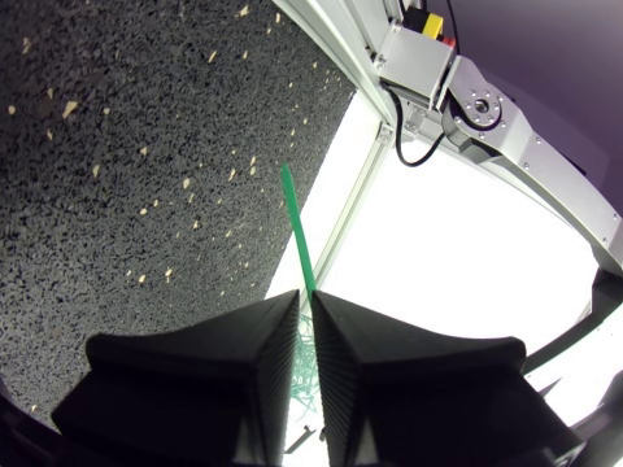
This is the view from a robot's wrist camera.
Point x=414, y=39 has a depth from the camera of 8.3 inches.
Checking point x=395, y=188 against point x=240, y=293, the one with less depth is point x=240, y=293.
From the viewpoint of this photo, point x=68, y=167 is 2.8 inches away.
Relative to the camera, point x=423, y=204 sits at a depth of 26.0 inches.
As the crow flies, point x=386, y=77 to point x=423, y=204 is 18.7 inches.
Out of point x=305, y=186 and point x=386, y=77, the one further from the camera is point x=305, y=186.
